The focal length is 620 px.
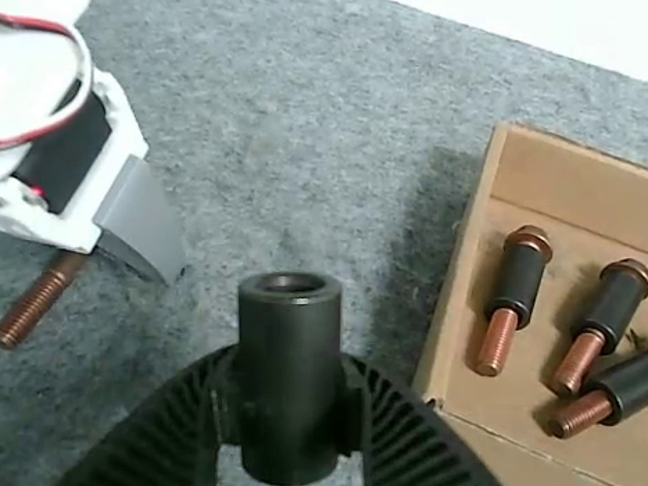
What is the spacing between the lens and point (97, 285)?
227mm

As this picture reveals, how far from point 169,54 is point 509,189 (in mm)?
189

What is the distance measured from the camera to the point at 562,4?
0.398 m

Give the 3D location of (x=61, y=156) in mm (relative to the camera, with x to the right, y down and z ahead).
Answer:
(-68, -23, 164)

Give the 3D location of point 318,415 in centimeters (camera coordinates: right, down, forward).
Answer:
(-0.1, 3.1, 11.3)

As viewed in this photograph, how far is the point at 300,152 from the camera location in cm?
30.0

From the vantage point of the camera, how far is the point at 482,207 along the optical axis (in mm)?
236

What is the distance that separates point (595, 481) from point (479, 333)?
79 millimetres

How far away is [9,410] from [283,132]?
174mm

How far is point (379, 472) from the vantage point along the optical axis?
9.5 centimetres

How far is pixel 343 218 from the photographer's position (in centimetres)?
27.4

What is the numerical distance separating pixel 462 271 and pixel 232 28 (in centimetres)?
22.6

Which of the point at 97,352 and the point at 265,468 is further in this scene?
the point at 97,352

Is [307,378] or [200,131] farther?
[200,131]

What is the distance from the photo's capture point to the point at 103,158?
0.177 m

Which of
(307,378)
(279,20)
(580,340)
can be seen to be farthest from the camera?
(279,20)

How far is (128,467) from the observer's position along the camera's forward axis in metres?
0.089

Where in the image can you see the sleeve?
[289, 328]
